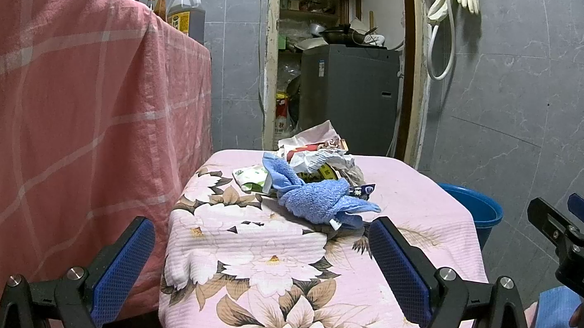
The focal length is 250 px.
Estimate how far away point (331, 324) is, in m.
0.158
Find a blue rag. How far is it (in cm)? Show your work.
Pixel: (315, 197)
Edges: (309, 221), (323, 180)
Size in pixels = √((323 - 309)² + (221 - 180)²) = 43 px
Physical size ≈ 4.8 cm
Depth = focal length · physical size / size in pixels = 250 · 4.8 / 43 = 27.9 cm
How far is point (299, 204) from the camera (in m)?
0.276
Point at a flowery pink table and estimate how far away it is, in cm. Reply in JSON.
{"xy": [290, 281], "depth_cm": 21.0}
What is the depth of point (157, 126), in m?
0.291
